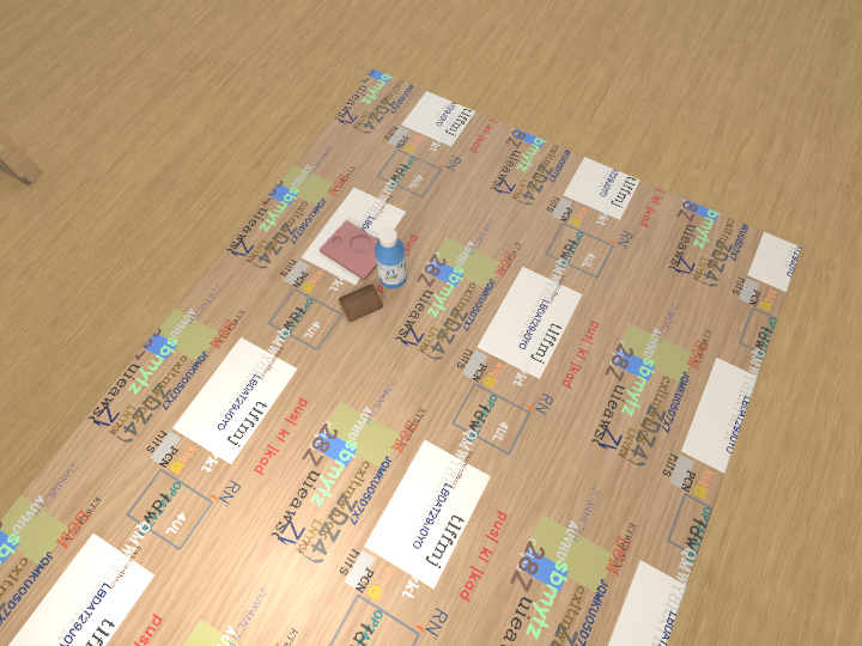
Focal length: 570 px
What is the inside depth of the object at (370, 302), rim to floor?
Roughly 0.8 cm.
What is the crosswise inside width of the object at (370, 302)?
Roughly 4.6 cm.
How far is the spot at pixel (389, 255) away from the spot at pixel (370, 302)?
Roughly 12.0 cm.
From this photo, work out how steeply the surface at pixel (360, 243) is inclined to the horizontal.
Roughly 1 degree.
